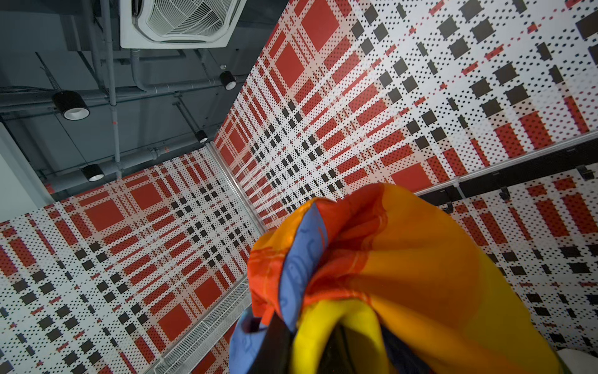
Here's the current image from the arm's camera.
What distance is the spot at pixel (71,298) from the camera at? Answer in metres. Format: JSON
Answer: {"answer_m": 0.536}
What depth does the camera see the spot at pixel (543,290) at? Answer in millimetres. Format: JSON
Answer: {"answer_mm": 410}
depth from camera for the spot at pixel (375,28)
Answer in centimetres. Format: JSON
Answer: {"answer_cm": 37.9}
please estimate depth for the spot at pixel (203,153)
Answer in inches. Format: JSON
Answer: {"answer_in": 34.6}
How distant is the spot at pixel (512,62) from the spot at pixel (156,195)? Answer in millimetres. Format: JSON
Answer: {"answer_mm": 937}
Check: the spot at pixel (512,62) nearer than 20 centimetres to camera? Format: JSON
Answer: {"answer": false}
